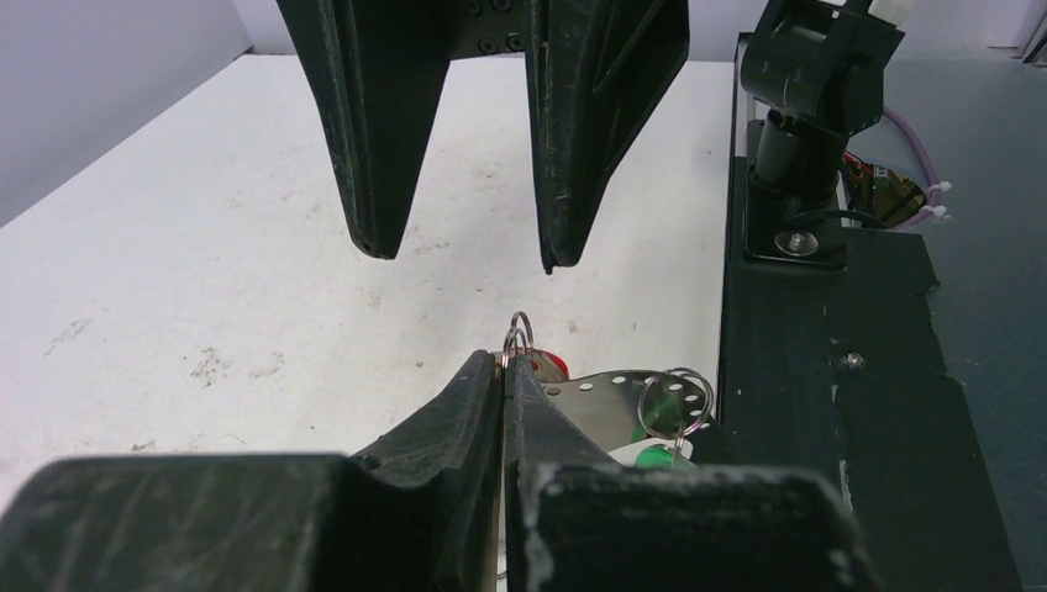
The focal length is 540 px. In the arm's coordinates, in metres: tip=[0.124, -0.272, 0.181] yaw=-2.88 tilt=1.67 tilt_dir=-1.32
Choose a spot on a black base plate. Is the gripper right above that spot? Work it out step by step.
Black base plate: pixel (840, 407)
Spot straight below the gripper: (541, 571)
Gap right in the image: about 0.179 m
Gap up in the image: about 0.085 m
Image right, in the arm's axes = (cos(yaw), sin(yaw)) = (cos(-2.88), sin(-2.88)) = (-0.966, -0.259)
Image up, in the arm's axes = (-sin(yaw), cos(yaw)) = (0.259, -0.966)
Move = gap right * image right + gap up * image up = 0.179 * (-0.966, -0.259) + 0.085 * (0.259, -0.966) = (-0.151, -0.128) m
Target = tip + move = (0.124, -0.272) + (-0.151, -0.128) = (-0.027, -0.400) m
Distance to move = sqrt((-0.151)^2 + (-0.128)^2) = 0.198 m
Lined up (within 0.02 m)? 0.198 >= 0.02, so no
